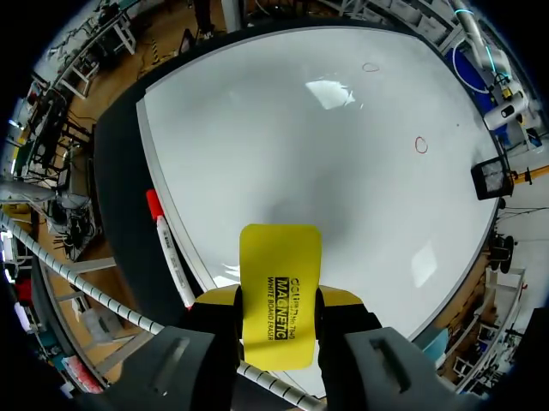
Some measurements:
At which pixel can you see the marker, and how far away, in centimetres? [167, 248], 17.3 cm
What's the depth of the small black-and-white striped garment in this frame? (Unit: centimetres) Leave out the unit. No small black-and-white striped garment in view.
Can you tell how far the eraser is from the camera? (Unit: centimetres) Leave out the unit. 8.9
